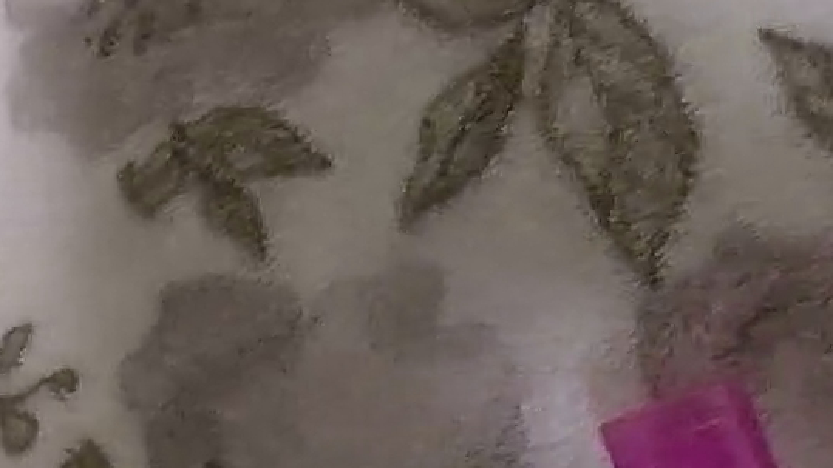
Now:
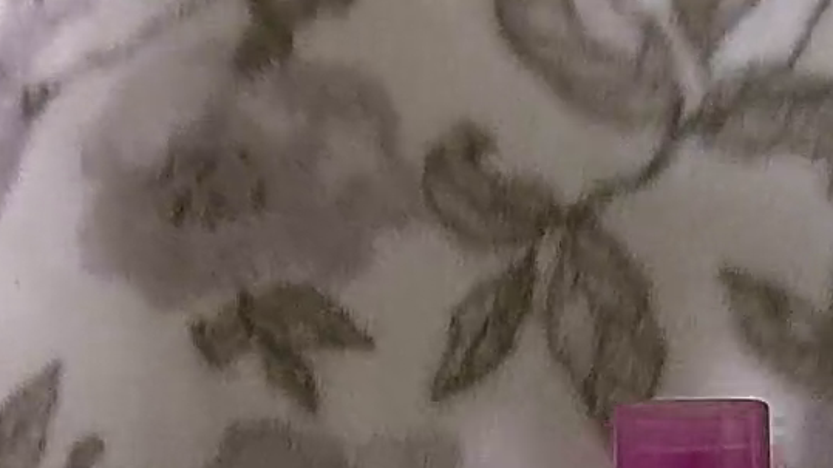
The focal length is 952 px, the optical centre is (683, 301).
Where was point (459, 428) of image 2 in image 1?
[439, 256]
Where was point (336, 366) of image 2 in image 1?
[286, 197]
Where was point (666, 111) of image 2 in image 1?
out of view
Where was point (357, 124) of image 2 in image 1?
out of view
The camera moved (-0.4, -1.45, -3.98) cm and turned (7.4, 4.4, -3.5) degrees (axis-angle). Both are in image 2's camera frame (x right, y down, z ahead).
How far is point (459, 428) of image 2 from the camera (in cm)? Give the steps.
Same point in image 1: (439, 256)
Lens distortion: small
With the camera's turn undone = (439, 256) rotated by (-7.4, -4.4, 3.5) degrees = (358, 362)
Disparity in x = 358 - 459 = -101 px
Pixels from centre = 358 - 683 = -325 px
Depth = (focal length * move right - pixels from centre * move ahead) / disparity = (952 * (-0.4) - (-325) * (-3.98)) / (-101) = (-380.8 - 1293.5) / (-101) = -1674.3 / (-101) = 16.6 cm
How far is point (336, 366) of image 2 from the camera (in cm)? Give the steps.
Same point in image 1: (286, 197)
Lens distortion: too large to triangulate
Estimated depth: about 16.7 cm
